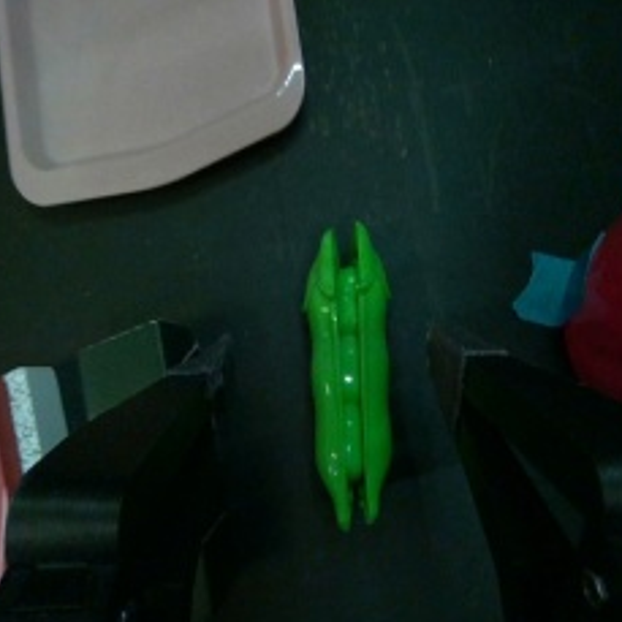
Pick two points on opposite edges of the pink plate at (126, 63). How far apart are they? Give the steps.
Real size ≈ 15.3 cm
Edge pixels: (2, 82), (299, 50)
Size in pixels = √((299 - 2)² + (82 - 50)²) = 299 px
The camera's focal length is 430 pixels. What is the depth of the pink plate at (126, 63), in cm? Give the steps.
Depth = focal length · real size / size in pixels = 430 · 15.3 / 299 = 22.0 cm
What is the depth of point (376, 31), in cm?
21.9
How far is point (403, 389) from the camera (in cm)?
19.9
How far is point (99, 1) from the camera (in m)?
0.226
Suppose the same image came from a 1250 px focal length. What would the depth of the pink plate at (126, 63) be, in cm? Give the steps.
Depth = focal length · real size / size in pixels = 1250 · 15.3 / 299 = 64.0 cm
